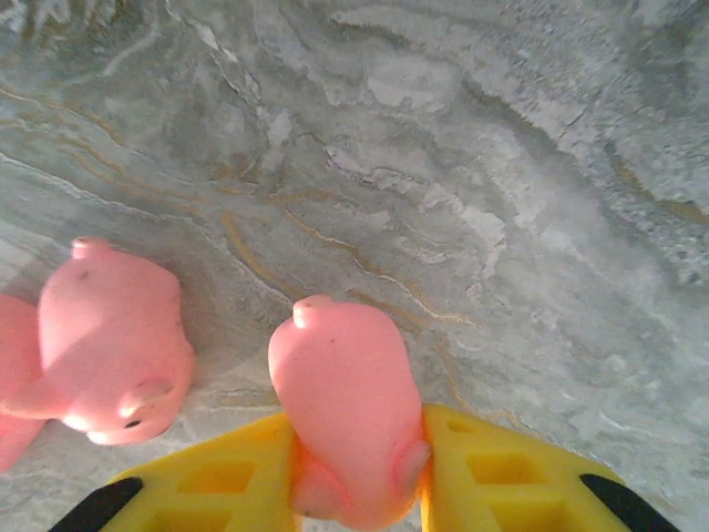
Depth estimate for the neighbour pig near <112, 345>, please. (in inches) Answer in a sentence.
In camera coordinates, the neighbour pig near <112, 345> has a depth of 3.6 in.
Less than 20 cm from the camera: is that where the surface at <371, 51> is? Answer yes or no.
Yes.
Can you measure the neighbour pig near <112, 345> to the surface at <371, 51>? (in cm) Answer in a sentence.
Between the neighbour pig near <112, 345> and the surface at <371, 51>, the distance is 9.6 cm.
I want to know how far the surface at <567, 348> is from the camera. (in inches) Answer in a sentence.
The estimated depth of the surface at <567, 348> from the camera is 4.5 in.
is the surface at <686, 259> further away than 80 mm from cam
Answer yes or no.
Yes.
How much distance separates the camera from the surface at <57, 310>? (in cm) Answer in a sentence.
The camera is separated from the surface at <57, 310> by 9.2 cm.
